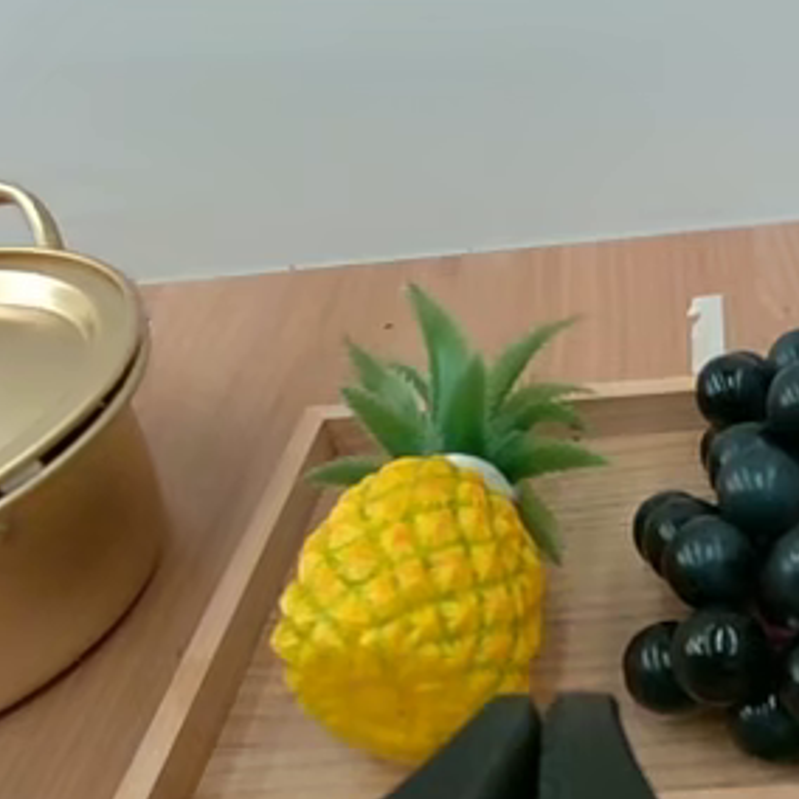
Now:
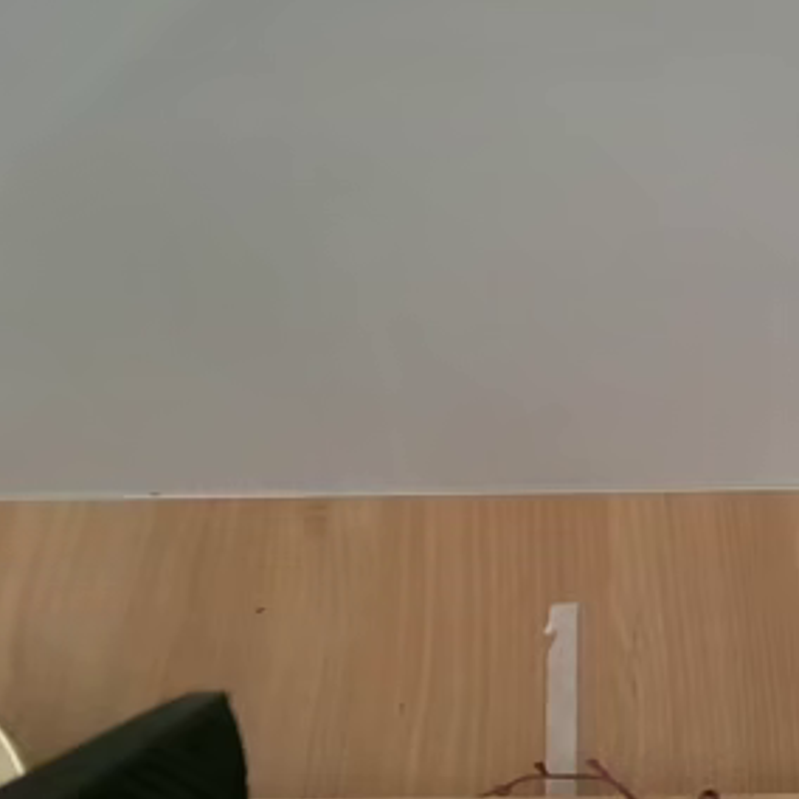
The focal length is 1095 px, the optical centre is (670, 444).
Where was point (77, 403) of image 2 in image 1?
[222, 127]
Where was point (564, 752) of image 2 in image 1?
hidden
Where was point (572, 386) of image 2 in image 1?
[703, 56]
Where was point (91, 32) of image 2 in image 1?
out of view
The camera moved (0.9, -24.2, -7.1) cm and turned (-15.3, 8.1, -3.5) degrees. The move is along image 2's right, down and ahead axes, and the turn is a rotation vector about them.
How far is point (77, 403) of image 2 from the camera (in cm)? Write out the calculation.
In image 1: (222, 127)
Lens distortion: small
Without the rotation = (222, 127) rotated by (15.3, -8.1, 3.5) degrees = (-15, -308)
Parallax in y = -308 - 403 = -711 px
Pixels from centre = -308 - 444 = -752 px
Depth = (focal length * move down - pixels from centre * move ahead) / parallax = (1095 * (-24.2) - (-752) * (-7.1)) / (-711) = (-26499 - 5339.2) / (-711) = -31838.2 / (-711) = 44.8 cm
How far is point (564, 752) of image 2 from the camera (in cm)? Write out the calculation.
In image 1: hidden, so can't triangulate
Depth by eye ~ 43.3 cm
